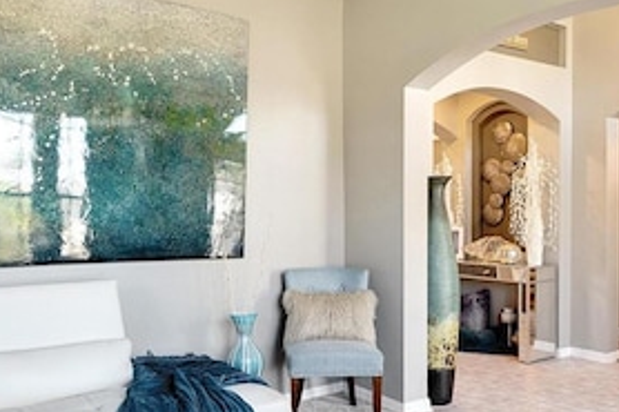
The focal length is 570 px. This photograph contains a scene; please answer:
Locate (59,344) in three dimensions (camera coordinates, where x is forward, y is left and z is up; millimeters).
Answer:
(2606, 1192, -652)

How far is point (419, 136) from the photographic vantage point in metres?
3.86

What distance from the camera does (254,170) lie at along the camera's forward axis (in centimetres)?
367

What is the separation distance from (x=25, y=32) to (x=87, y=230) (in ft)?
3.48

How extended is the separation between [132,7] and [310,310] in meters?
2.06

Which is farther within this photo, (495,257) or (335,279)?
(495,257)

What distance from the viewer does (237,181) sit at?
356 cm

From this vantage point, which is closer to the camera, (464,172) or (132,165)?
(132,165)

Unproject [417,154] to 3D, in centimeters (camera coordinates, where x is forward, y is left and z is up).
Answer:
(383, -69, 34)

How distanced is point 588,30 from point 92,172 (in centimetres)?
451

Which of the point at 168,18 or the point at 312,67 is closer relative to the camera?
the point at 168,18

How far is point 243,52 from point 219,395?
2.12m

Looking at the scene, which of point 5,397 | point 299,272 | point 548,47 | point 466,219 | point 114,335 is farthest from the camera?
point 466,219

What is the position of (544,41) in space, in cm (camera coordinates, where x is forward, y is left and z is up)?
(528, -205, 147)

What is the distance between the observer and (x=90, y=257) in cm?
297

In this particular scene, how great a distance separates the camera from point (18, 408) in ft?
7.60

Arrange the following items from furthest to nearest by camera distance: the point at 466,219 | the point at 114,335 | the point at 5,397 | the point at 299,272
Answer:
the point at 466,219, the point at 299,272, the point at 114,335, the point at 5,397

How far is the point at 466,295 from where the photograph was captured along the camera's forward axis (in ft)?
18.6

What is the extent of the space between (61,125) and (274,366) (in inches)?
79.8

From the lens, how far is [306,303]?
11.6ft

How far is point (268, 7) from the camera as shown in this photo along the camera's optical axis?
3.76 meters

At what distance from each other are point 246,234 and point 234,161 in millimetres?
472

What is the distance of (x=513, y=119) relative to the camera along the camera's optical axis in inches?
251
